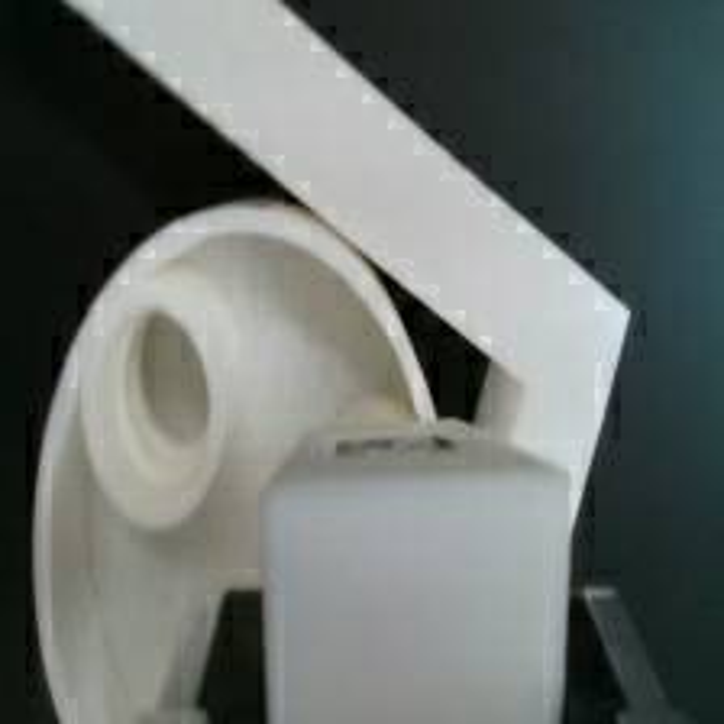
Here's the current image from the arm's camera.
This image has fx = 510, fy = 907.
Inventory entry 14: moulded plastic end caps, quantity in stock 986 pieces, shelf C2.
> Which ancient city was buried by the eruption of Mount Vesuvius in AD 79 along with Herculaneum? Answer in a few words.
The city of Pompeii
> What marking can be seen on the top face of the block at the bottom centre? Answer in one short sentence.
It has a dark, blocky printed marking.
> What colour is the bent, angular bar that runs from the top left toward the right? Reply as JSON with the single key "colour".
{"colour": "white"}
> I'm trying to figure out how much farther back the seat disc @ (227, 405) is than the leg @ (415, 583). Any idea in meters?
~0.075 m.
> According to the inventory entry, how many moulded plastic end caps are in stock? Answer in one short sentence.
There are 986 pieces in stock.
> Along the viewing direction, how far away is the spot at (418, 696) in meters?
~0.065 m.
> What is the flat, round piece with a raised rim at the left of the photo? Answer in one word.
Disc
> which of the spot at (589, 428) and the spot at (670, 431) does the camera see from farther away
The spot at (670, 431).
